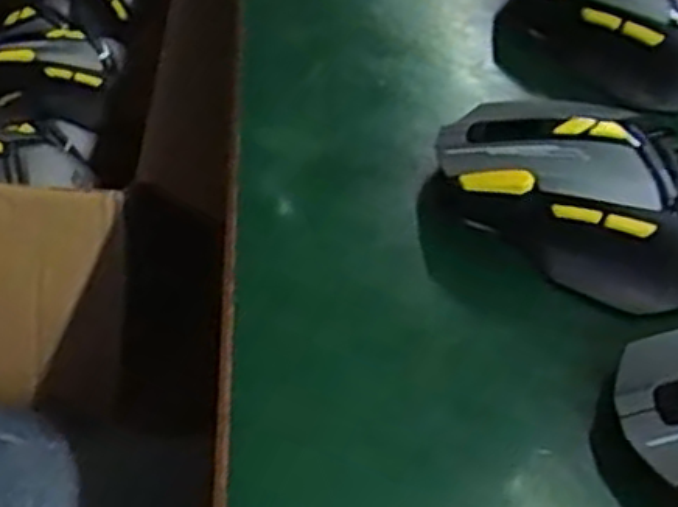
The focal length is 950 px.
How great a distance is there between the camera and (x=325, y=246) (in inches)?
12.86

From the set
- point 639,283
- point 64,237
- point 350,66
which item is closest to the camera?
point 639,283

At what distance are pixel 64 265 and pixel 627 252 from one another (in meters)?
0.299

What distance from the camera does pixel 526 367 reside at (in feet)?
0.983

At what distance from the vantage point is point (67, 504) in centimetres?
38.6

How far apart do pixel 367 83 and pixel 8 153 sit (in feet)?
0.828

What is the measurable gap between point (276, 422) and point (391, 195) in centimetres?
10.0

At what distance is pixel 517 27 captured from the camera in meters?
0.409

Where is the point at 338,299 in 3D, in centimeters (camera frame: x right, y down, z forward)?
(0.0, 1.5, 31.3)

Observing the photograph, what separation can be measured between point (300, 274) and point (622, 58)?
0.172 metres

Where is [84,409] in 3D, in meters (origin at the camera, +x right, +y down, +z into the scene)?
(-0.137, 0.084, 0.515)

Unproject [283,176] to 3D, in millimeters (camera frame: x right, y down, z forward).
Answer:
(-20, -28, 348)

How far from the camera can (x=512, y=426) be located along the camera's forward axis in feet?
0.937

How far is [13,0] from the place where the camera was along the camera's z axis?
670mm

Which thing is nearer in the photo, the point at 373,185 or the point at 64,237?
the point at 373,185

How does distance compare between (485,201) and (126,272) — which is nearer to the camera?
(485,201)

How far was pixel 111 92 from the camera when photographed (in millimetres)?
616

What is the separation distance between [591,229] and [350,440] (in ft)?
0.357

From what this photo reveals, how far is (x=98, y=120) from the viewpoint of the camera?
23.48 inches

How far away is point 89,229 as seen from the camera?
1.600ft

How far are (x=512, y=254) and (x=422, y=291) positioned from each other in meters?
0.036

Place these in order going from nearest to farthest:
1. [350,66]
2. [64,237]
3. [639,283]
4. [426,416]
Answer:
1. [426,416]
2. [639,283]
3. [350,66]
4. [64,237]

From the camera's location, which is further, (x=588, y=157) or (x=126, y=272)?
(x=126, y=272)
